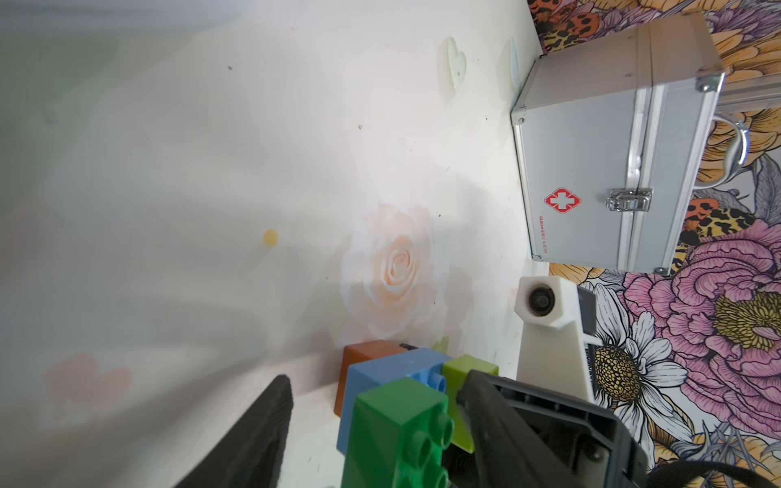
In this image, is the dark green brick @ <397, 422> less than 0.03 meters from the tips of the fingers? Yes.
